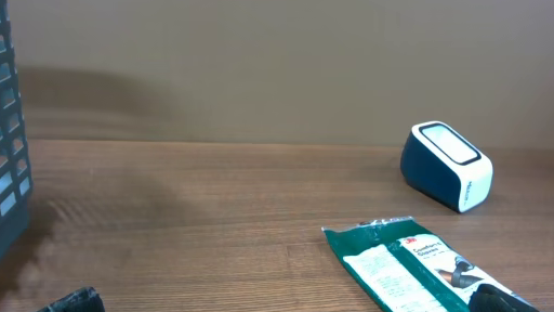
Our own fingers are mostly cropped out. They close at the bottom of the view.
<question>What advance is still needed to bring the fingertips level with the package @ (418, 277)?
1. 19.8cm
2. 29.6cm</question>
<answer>1</answer>
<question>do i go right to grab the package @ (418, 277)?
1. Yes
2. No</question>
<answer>1</answer>
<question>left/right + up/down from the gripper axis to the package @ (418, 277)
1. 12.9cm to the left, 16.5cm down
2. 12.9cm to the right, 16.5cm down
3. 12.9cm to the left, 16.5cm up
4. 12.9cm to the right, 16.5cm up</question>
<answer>2</answer>
